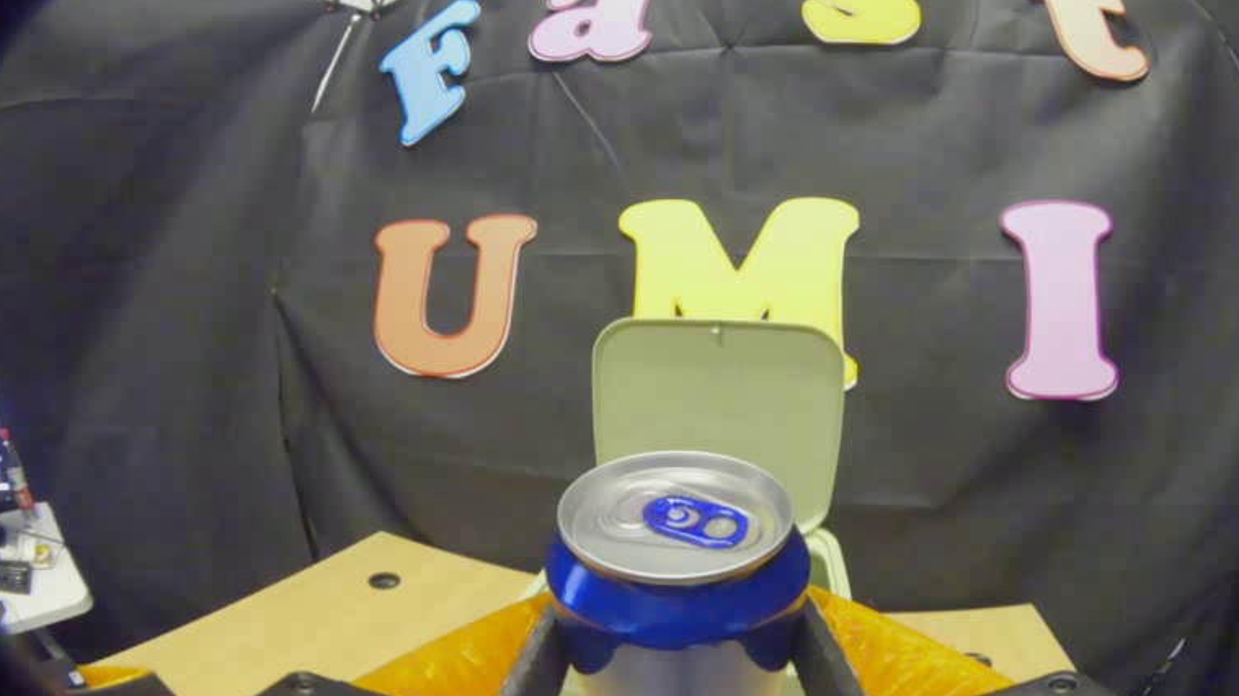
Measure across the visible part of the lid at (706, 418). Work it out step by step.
Real size ≈ 19.5 cm
Endpoints: (593, 409), (840, 430)
Apparent size = √((840 − 593)² + (430 − 409)²) = 248 px
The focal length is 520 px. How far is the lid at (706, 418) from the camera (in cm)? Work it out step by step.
Depth = focal length × real size / apparent size = 520 × 19.5 / 248 = 40.9 cm
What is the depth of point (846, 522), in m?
0.69
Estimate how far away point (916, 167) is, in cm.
63.7
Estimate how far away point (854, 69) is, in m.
0.65
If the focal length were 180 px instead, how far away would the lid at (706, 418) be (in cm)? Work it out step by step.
Depth = focal length × real size / apparent size = 180 × 19.5 / 248 = 14.2 cm
